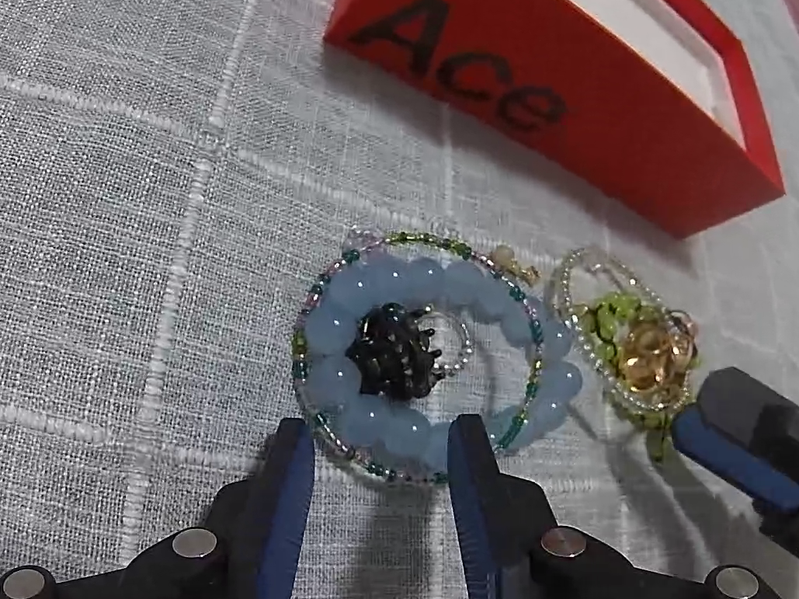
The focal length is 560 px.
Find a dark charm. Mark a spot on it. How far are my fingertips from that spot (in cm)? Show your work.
Where the fingertips would meet: pixel (385, 415), depth: about 13.1 cm
Dark charm: pixel (392, 355), depth: about 13.5 cm
Forward = object depth - fingertip depth = 13.5 - 13.1 = 0.4 cm
Right of the fingertips: about 0.2 cm
Down from the fingertips: about -1.4 cm
Distance = sqrt(forward^2 + right^2 + down^2) = sqrt(0.4^2 + 0.2^2 + (-1.4)^2) = 1.5 cm
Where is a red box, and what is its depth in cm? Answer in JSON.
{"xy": [439, 8], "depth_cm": 16.0}
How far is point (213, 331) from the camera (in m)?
0.12
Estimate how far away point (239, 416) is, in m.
0.12
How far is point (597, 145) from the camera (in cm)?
20.2
